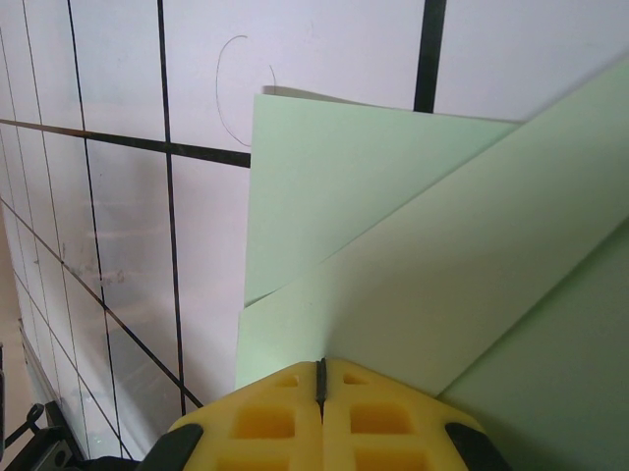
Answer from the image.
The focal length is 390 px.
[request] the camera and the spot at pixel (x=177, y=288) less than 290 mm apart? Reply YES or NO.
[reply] YES
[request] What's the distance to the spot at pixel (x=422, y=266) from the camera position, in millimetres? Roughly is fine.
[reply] 73
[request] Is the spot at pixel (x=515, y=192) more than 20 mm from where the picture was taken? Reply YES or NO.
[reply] YES
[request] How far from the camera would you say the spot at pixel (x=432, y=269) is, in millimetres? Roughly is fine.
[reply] 71
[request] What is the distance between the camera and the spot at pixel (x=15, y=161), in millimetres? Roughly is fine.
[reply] 380
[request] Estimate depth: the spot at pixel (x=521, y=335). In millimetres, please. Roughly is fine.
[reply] 62
